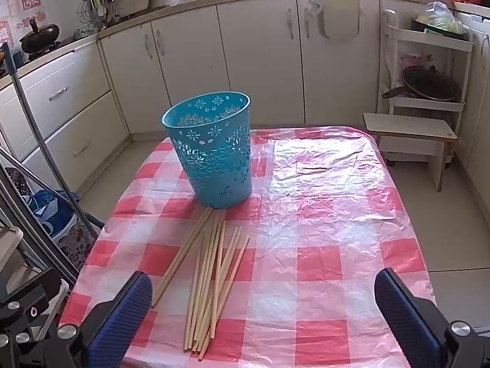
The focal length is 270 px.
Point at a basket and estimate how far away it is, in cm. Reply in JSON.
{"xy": [208, 127], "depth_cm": 34.2}
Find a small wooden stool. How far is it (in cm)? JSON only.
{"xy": [381, 125], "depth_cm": 95.5}
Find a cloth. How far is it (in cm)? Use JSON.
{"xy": [324, 219], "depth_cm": 40.1}
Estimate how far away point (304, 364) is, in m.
0.240
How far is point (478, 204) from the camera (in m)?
0.884
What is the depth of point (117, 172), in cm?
140.4
